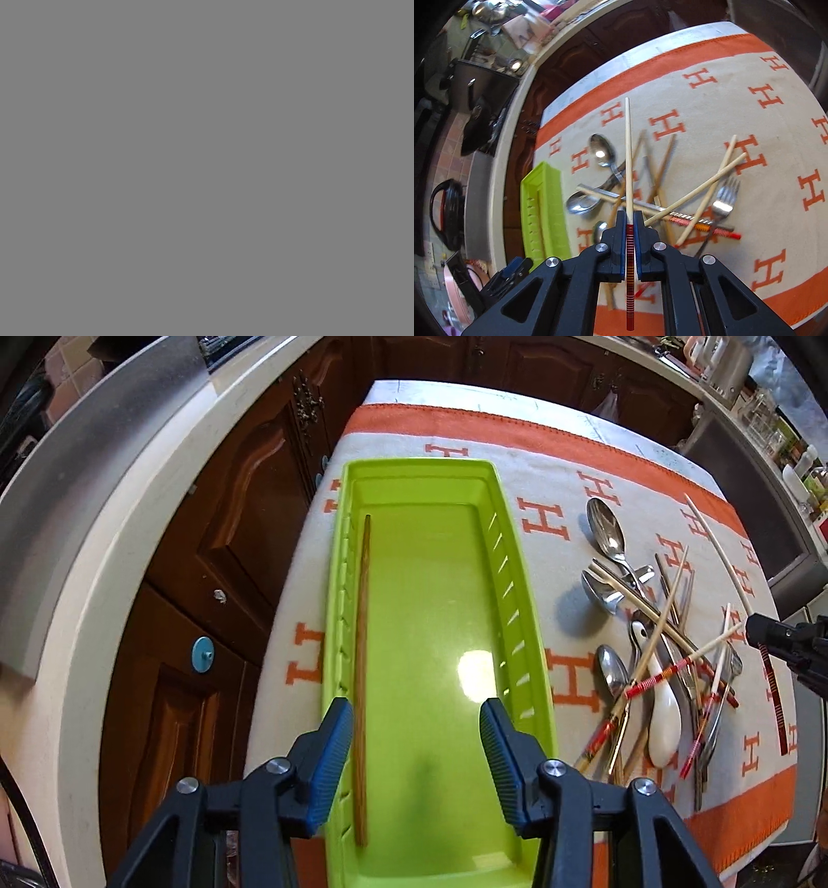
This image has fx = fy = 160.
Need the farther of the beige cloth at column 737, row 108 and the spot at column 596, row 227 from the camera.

the spot at column 596, row 227

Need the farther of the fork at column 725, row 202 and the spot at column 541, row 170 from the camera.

the spot at column 541, row 170

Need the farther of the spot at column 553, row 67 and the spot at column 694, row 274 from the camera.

the spot at column 553, row 67

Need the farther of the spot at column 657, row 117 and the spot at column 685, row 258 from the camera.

the spot at column 657, row 117

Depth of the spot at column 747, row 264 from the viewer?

120 millimeters

